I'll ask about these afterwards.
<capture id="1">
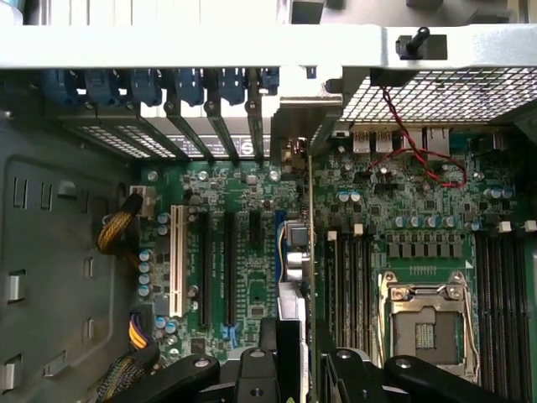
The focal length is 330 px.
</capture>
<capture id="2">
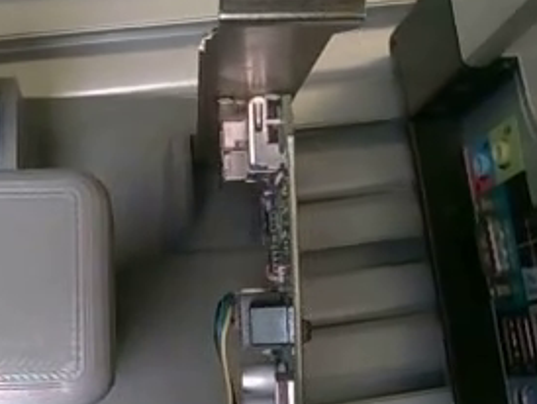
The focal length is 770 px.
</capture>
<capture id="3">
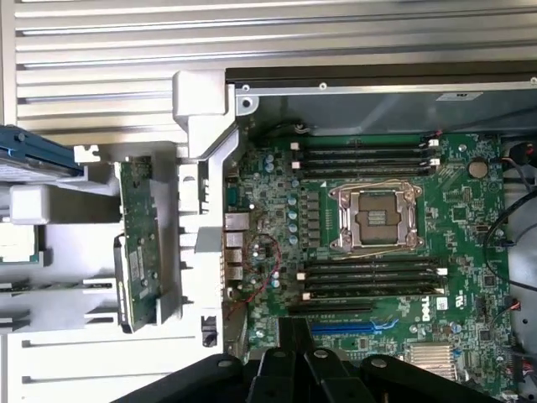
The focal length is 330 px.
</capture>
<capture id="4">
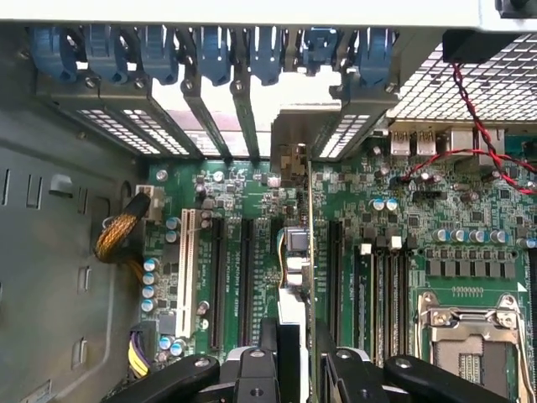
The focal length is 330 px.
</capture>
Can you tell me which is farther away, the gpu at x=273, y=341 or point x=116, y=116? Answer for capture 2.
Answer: point x=116, y=116
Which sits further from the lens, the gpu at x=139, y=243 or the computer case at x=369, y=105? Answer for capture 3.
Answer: the gpu
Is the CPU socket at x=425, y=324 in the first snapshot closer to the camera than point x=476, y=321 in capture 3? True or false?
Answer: true
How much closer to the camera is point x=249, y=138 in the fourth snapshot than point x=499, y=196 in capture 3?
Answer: 0.167 m
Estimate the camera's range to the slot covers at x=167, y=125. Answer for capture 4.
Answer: 0.171 m
